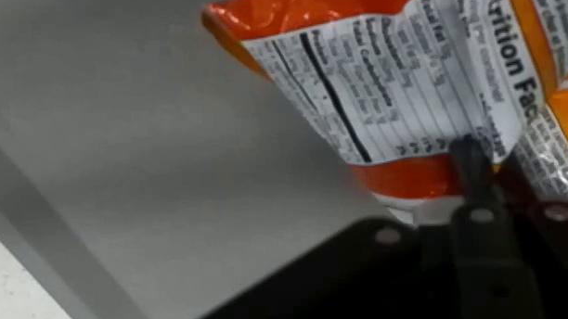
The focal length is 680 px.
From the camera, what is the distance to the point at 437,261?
0.119m

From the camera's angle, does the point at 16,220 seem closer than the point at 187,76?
No

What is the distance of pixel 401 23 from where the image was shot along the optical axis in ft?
0.479

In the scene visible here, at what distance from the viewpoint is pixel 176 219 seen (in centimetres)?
29.0

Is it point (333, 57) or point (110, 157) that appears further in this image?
point (110, 157)

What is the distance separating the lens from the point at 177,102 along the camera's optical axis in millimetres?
255

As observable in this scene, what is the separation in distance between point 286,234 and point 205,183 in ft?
0.126

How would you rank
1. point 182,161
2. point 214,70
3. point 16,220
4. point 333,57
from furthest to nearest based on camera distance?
point 16,220, point 182,161, point 214,70, point 333,57

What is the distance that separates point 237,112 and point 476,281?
16.5cm

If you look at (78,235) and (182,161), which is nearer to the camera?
(182,161)

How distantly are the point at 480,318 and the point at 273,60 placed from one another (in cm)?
9.2

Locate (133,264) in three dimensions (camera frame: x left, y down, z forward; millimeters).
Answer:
(66, 46, 313)

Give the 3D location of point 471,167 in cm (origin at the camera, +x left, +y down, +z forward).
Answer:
(-4.1, 0.2, 14.4)

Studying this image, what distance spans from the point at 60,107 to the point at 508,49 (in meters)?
0.189

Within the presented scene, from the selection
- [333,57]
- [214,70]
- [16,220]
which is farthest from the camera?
[16,220]

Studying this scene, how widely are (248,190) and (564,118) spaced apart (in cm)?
14.7

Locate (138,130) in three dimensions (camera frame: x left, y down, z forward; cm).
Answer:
(5.5, -1.2, 26.8)

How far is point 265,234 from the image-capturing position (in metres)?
0.281

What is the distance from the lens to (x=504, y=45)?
0.445ft

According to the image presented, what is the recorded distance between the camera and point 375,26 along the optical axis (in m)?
0.148

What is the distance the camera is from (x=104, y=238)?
30.7 cm

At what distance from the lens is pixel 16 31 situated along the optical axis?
0.256 metres

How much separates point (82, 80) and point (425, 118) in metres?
0.151
